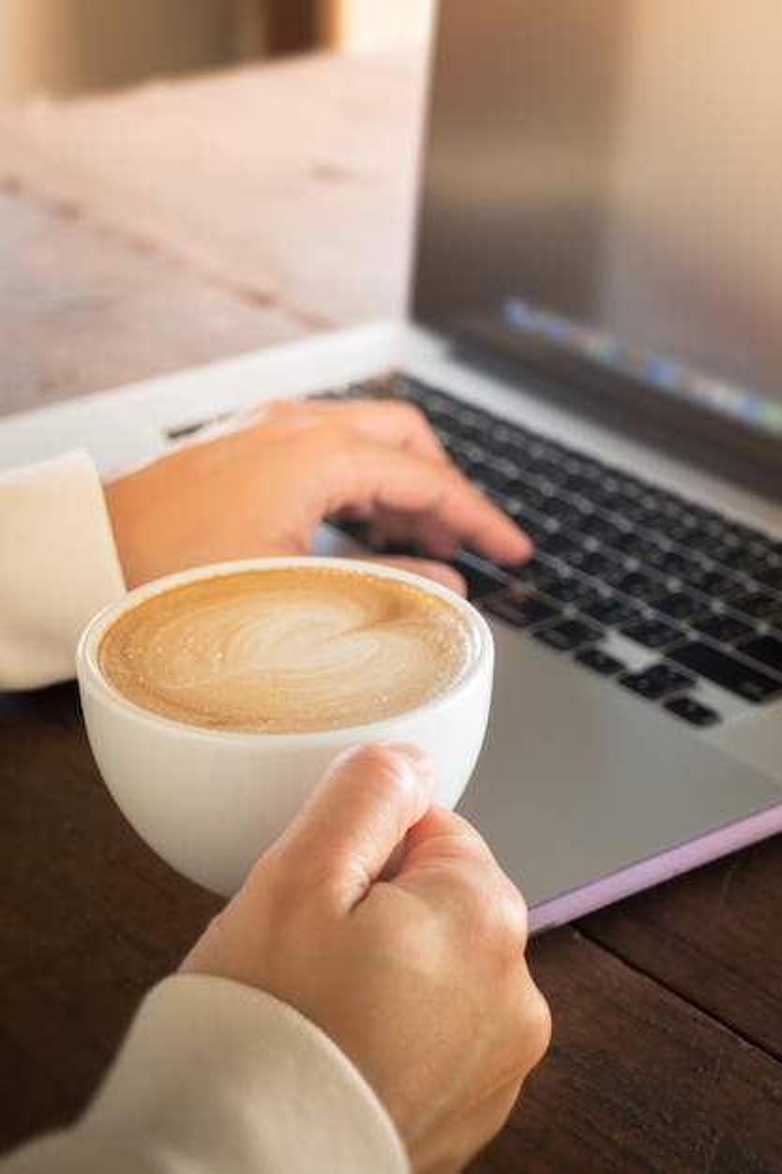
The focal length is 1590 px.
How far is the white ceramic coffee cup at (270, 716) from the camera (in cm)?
45.1
